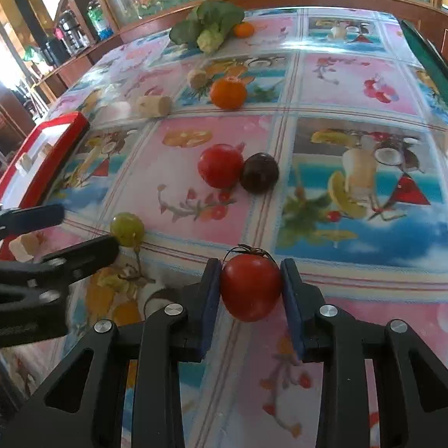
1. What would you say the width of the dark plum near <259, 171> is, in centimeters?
~2.4 centimeters
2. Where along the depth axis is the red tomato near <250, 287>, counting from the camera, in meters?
~0.103 meters
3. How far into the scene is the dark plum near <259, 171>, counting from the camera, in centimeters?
~15.0 centimeters
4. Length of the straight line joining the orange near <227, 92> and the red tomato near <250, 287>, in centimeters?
~17.4 centimeters
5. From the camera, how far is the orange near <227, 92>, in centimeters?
~20.3 centimeters
